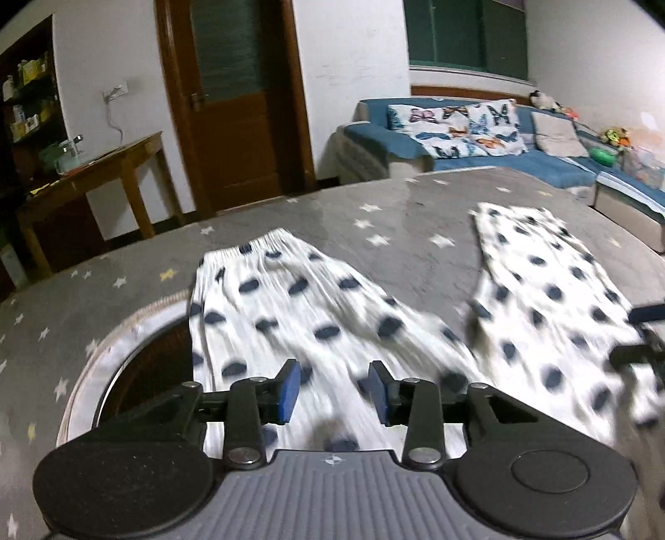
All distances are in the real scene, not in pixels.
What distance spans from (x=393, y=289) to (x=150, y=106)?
207.4 cm

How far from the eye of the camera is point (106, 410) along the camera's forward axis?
7.44 inches

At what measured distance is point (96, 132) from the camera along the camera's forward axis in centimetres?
139.2

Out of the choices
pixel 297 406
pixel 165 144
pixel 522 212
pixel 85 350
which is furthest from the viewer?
pixel 165 144

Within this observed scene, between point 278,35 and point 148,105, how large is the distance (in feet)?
3.32

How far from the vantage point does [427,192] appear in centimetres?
44.0

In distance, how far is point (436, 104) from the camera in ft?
5.82

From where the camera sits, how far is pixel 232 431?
0.07 m

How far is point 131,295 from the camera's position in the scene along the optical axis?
309 mm

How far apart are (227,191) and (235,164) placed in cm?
21.7

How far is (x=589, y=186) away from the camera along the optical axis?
1.60 meters

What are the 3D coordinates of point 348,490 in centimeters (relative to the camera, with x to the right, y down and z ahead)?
(0.3, 3.9, 5.2)

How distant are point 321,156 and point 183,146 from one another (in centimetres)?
95.1

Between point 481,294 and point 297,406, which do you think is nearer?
point 297,406

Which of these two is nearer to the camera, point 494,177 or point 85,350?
point 85,350

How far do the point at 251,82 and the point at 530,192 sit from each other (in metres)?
2.07

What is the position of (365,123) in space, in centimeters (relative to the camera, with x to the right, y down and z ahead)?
(19.7, -106.7, 173.6)

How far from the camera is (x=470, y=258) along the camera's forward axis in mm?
294

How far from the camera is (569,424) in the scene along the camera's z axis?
140mm

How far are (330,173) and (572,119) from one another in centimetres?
244.8

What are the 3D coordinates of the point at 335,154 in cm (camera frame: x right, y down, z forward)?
(1.0, -96.7, 201.0)

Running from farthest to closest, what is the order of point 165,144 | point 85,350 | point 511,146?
1. point 511,146
2. point 165,144
3. point 85,350

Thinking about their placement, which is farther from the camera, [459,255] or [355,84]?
[355,84]
